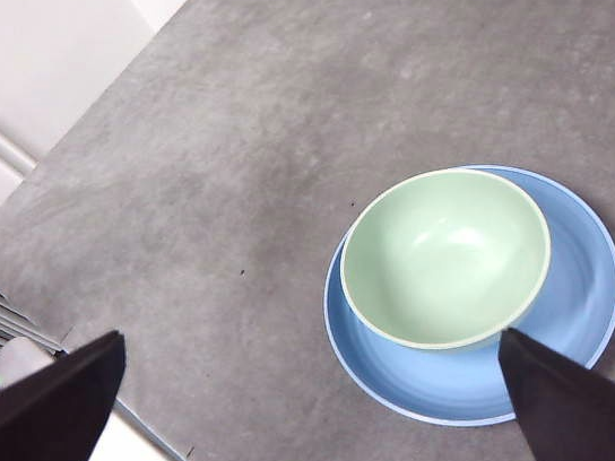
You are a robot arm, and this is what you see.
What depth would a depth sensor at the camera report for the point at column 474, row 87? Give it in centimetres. About 48 centimeters
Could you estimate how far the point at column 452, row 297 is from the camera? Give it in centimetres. About 37 centimeters
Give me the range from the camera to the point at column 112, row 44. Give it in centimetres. About 130 centimeters
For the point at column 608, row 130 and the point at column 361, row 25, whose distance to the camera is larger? The point at column 361, row 25
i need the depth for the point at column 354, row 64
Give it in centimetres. About 58 centimeters
